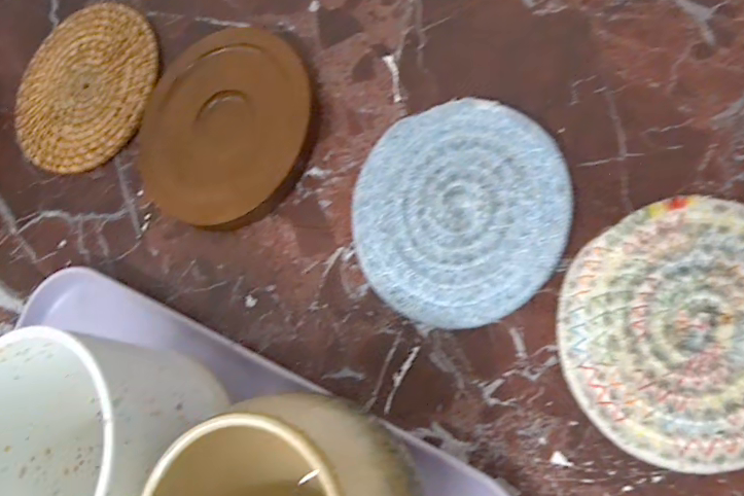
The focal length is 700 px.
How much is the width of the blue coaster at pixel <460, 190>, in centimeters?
10.7 cm
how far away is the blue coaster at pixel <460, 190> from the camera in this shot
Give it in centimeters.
33.1 cm
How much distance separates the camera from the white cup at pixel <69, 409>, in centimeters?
32.7 cm
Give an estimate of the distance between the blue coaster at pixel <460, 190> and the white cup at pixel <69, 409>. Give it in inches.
8.1 in
